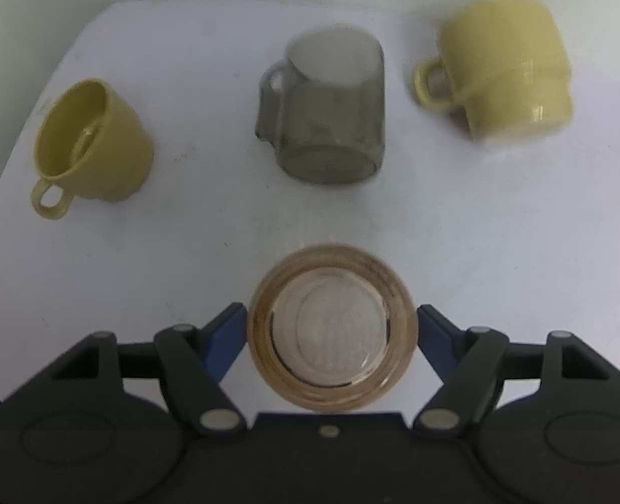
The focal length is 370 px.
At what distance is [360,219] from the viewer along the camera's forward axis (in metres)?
0.265

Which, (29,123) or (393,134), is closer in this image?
(393,134)

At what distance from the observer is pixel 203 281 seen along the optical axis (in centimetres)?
27.3

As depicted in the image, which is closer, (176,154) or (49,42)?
(176,154)

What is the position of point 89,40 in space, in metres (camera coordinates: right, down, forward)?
(-0.310, -0.282, 0.387)

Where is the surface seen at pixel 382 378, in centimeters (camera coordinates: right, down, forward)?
(2.4, 4.3, 12.2)

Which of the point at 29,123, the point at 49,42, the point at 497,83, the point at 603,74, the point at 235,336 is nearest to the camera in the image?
the point at 235,336

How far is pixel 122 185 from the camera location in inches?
10.31

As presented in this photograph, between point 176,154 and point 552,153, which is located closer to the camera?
point 552,153

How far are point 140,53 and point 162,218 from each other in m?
0.229

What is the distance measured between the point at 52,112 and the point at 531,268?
15.13 inches

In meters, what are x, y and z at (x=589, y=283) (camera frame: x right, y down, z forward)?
(0.207, 0.027, 0.221)

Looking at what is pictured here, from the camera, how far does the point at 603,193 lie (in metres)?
0.235

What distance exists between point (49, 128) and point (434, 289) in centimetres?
31.8

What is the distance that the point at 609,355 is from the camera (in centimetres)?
20.4

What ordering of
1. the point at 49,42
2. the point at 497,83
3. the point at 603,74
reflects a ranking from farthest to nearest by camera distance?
1. the point at 49,42
2. the point at 603,74
3. the point at 497,83

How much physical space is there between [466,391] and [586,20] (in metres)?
0.290

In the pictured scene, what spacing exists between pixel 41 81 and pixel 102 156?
0.676 meters

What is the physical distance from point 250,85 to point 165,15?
0.602ft

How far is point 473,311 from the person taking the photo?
0.768 ft

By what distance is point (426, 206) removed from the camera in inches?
10.21

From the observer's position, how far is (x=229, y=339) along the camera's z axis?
11.5 cm

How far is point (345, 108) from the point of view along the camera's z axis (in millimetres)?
224
